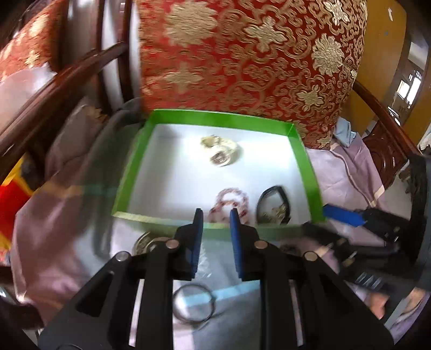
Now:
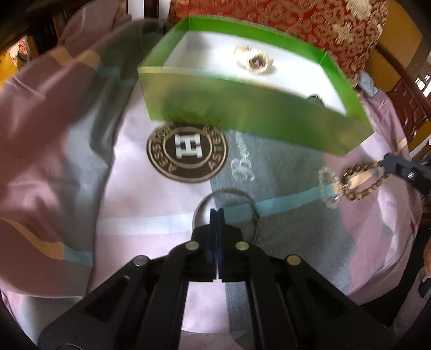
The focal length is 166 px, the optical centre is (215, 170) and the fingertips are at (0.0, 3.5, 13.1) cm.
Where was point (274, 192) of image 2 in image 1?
[226, 283]
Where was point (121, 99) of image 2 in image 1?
[109, 211]
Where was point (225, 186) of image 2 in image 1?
[188, 282]
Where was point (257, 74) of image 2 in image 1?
[222, 167]
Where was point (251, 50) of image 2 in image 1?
[214, 146]
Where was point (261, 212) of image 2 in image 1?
[216, 297]
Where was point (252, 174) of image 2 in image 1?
[208, 272]
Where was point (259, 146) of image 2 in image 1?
[215, 249]
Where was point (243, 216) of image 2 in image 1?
[203, 300]
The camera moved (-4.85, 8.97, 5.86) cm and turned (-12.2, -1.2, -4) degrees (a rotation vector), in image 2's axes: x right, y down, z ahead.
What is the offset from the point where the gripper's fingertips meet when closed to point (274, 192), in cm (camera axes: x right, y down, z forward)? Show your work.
Same point in image 1: (226, 283)
Lens distortion: significant, but it mostly cancels in the depth
Corrected for the turn = (226, 283) rotated by (12.2, 1.2, 4) degrees = (222, 238)
Disparity in x = 222 − 274 = -52 px
Pixels from centre = 222 − 215 = 7 px
Depth = (focal length × move right − pixels from centre × move ahead) / disparity = (166 × (-4.85) − 7 × 5.86) / (-52) = (-805.1 − 41.02) / (-52) = -846.12 / (-52) = 16.3 cm
Right of the camera ≈ 6.2 cm
Down from the camera ≈ 2.2 cm
Offset = (right, down, depth) − fingertips = (6.2, 2.2, 16.3) − (0.0, 3.5, 13.1) = (6.2, -1.3, 3.2) cm
Would closing now pinch that exact spot? no
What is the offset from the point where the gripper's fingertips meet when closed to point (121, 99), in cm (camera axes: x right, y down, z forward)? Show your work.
Same point in image 1: (109, 211)
Lens distortion: too large to triangulate
Estimated depth ≈ 16.3 cm
Right of the camera ≈ -11.2 cm
Down from the camera ≈ -8.6 cm
Offset = (right, down, depth) − fingertips = (-11.2, -8.6, 16.3) − (0.0, 3.5, 13.1) = (-11.2, -12.1, 3.2) cm
Would closing now pinch that exact spot? no
